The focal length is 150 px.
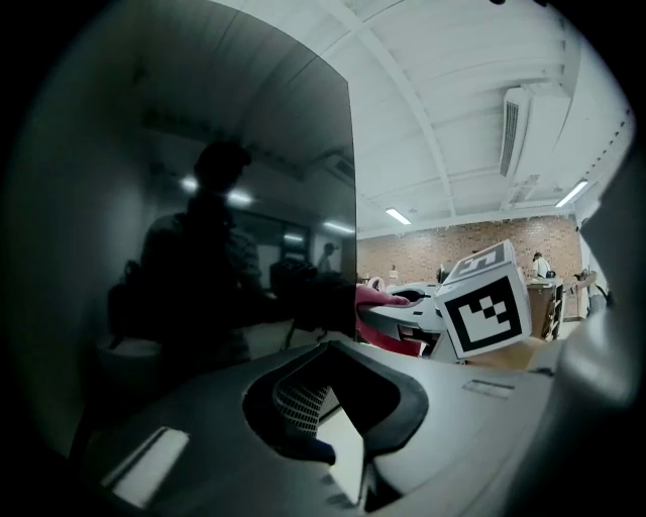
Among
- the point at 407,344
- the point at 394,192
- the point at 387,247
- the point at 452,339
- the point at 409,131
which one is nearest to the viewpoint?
the point at 452,339

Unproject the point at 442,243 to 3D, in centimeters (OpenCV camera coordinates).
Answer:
(317.6, -47.2, 354.3)

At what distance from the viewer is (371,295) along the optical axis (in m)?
0.203

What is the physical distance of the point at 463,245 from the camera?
10.267ft

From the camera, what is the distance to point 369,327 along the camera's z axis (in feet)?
0.642

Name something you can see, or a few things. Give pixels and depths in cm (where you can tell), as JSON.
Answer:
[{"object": "TV screen", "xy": [201, 233]}, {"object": "cloth", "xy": [382, 296], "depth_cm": 20.0}]

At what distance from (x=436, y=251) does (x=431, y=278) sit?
0.735 metres

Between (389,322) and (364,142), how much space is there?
2.309 metres

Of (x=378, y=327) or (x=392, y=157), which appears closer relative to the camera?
(x=378, y=327)

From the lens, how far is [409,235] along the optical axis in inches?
167.48

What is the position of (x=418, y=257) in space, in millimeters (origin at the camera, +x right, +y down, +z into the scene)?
(2671, -93, 4002)

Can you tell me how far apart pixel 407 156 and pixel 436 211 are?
7.912 ft

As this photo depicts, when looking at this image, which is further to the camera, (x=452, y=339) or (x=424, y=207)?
(x=424, y=207)

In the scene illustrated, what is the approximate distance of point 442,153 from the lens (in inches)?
63.94

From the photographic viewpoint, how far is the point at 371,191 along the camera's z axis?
2942 mm

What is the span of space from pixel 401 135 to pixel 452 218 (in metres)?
3.140

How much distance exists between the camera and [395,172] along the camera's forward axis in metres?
2.257

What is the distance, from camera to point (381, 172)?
231.4cm
